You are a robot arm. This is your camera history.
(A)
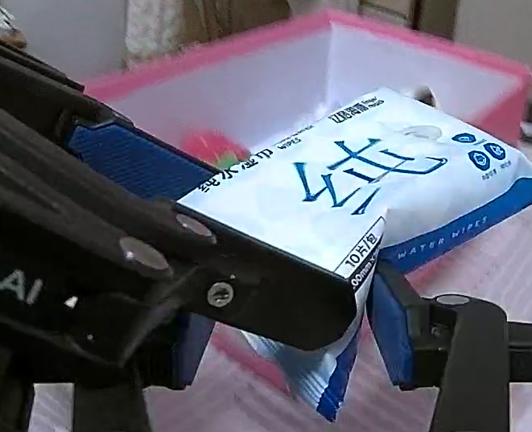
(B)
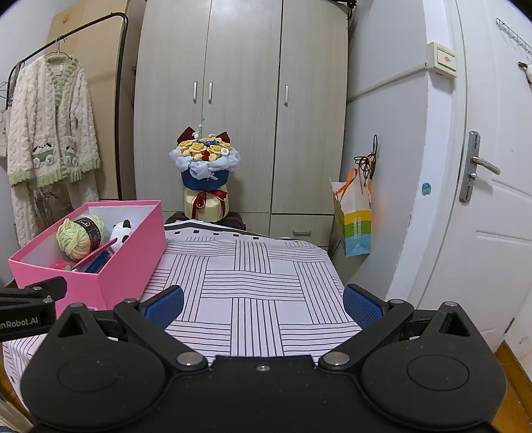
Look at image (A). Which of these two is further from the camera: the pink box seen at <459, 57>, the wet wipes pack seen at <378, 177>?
That would be the pink box.
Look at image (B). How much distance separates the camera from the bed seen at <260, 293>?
About 17.0 inches from the camera.
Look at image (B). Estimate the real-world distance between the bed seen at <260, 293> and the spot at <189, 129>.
Approximately 31.9 inches.
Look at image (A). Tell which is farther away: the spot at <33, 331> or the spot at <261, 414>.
The spot at <261, 414> is the farther one.
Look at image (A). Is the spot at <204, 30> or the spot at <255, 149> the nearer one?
Should be the spot at <255, 149>.
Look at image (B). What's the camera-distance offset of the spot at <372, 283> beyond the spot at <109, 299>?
22.7 inches.
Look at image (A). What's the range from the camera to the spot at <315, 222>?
5.9 inches.
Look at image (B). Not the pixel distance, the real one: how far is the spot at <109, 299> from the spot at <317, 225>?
They're about 46.1 inches apart.
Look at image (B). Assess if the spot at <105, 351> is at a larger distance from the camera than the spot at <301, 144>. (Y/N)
N
